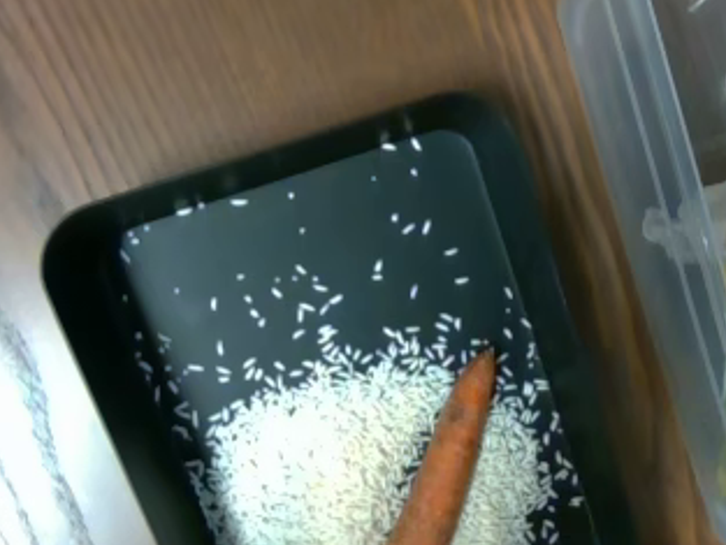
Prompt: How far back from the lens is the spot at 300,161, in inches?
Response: 13.1

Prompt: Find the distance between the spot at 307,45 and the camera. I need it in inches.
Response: 13.2

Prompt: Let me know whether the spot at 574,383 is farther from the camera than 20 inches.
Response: No.

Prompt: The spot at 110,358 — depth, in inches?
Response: 13.0

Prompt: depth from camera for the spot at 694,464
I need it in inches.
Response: 13.9

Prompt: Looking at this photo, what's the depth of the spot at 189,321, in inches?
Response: 13.3

